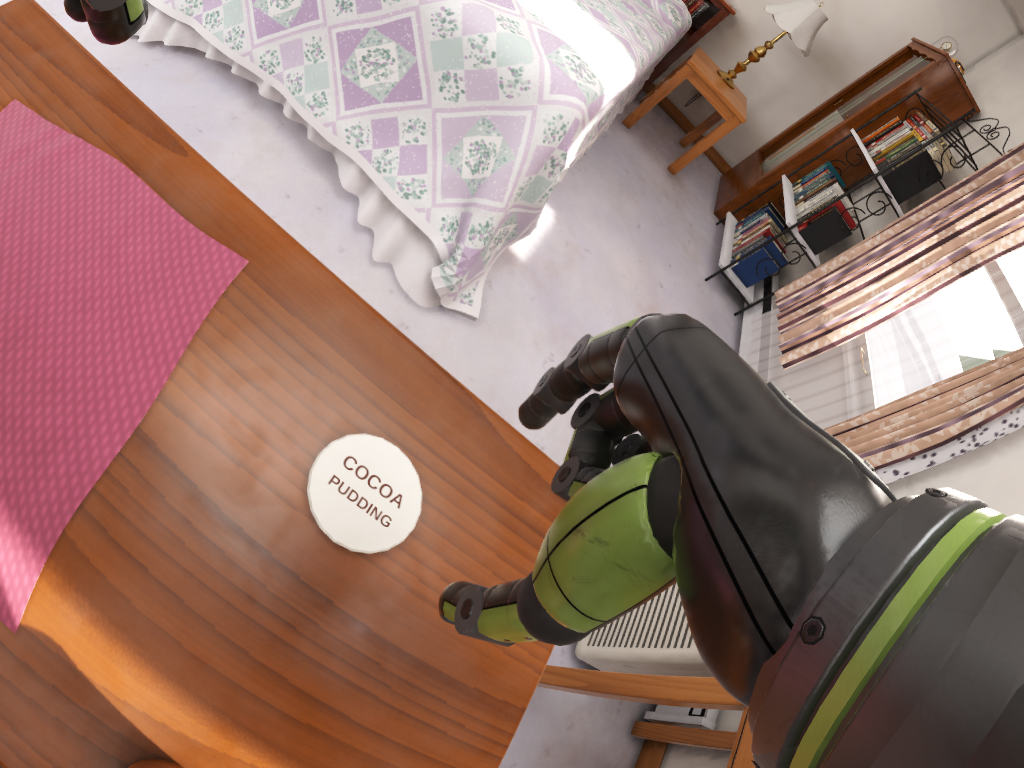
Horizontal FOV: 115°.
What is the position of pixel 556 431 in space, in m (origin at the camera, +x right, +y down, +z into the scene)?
(0.122, 0.130, 1.386)

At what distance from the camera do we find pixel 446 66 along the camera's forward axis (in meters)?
0.98

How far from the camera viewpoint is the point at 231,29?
1.01 meters

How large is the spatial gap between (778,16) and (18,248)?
290.7cm

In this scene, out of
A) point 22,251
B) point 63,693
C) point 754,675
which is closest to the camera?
point 754,675

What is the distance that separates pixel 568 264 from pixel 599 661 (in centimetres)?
122.9

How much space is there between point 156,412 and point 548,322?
1344 mm

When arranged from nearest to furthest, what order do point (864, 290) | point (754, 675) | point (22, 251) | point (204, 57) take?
point (754, 675) < point (22, 251) < point (204, 57) < point (864, 290)

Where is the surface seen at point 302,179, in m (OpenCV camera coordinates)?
(-0.560, -0.546, 1.203)

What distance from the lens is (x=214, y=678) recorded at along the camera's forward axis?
0.20m

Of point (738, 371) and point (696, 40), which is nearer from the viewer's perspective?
point (738, 371)

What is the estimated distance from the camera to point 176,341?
0.25m

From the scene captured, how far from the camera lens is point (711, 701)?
0.61 metres

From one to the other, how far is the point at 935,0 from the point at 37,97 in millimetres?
3681

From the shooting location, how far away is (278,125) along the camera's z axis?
121.4cm

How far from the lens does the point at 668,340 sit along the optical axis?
0.12 metres

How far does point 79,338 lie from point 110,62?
4.893 ft

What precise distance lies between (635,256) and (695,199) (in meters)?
0.97

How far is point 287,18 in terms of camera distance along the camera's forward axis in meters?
0.98

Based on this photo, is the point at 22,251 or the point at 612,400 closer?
the point at 612,400

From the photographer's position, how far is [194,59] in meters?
1.11

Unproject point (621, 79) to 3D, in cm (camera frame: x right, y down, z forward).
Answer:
(30.2, -84.1, 120.8)

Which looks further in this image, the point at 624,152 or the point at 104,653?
the point at 624,152
